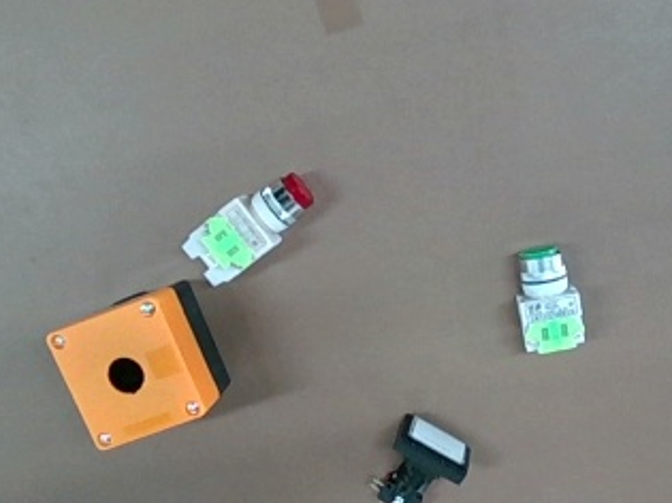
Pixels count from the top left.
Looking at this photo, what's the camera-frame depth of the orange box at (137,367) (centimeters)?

51 cm.

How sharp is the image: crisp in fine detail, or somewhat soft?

The image is somewhat soft, with small details and fine print blurred.

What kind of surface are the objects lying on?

A plain, flat brownish-grey surface

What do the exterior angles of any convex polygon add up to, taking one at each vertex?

They always add up to 360 degrees.

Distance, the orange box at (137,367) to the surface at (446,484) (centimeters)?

22 cm.

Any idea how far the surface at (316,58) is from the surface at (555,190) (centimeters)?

17 cm.

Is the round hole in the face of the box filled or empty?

Empty

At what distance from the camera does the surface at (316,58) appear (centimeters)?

52 cm.

